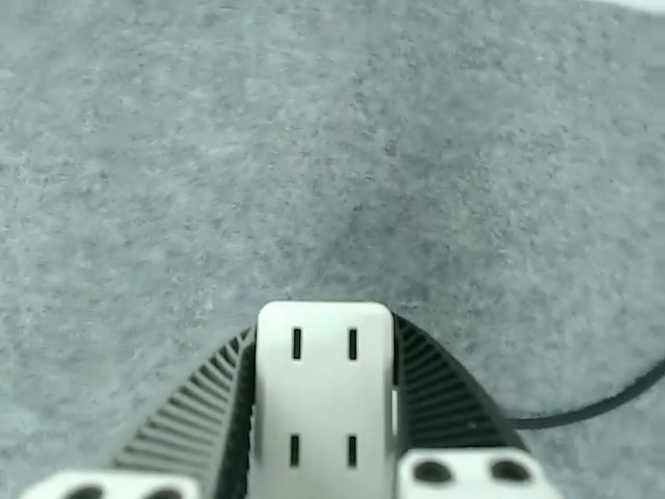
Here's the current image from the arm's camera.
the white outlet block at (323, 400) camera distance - 4.2 in.
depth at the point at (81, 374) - 7.7 in.
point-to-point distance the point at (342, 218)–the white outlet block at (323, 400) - 4.7 in.
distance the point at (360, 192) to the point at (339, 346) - 4.7 in.
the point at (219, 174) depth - 8.3 in.
